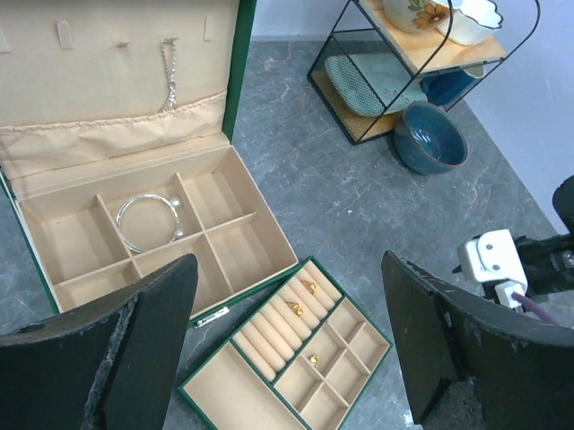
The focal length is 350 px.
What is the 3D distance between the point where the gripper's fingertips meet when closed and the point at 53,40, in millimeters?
252

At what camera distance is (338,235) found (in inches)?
20.22

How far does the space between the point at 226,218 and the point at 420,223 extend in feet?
1.10

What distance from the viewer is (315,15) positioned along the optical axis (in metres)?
0.68

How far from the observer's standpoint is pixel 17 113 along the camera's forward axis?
27.8 cm

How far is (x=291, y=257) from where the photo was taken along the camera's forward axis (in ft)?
1.32

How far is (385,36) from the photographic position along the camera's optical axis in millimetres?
491

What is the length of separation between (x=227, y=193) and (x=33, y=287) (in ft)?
0.75

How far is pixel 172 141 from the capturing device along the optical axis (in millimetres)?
383

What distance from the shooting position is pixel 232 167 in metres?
0.44

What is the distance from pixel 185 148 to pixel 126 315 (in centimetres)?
33.8

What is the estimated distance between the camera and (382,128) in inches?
24.80

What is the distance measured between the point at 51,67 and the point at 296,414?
38.3 centimetres

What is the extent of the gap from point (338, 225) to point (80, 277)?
334mm

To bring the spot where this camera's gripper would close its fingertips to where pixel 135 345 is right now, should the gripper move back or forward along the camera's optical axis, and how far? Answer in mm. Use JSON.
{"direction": "back", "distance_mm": 58}

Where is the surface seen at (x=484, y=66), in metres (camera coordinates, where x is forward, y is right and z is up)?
(0.649, 0.359, 0.279)

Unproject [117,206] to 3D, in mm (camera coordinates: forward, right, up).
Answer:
(390, -195, 11)

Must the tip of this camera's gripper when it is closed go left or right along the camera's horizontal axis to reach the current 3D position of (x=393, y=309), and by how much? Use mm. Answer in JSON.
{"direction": "right", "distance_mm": 40}

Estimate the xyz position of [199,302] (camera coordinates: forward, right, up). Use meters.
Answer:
(0.389, -0.103, -0.096)

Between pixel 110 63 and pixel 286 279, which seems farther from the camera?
pixel 286 279

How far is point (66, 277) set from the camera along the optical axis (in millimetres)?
346

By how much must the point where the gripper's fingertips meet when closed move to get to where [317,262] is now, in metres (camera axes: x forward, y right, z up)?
(0.304, 0.033, -0.040)

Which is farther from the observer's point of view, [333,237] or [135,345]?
[333,237]

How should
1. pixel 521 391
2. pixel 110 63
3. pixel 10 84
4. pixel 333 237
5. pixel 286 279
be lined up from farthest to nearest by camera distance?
pixel 333 237 > pixel 286 279 > pixel 110 63 > pixel 10 84 > pixel 521 391

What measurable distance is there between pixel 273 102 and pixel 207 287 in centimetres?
32.6

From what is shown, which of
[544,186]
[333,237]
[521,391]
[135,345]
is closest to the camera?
[521,391]

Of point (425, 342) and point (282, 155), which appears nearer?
point (425, 342)
